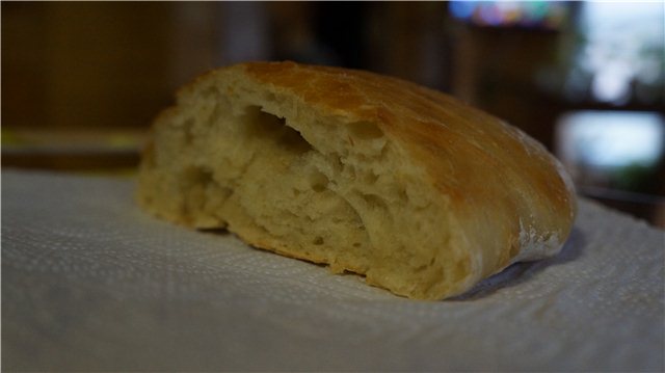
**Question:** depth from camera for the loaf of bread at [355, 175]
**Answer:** 27.3 centimetres.

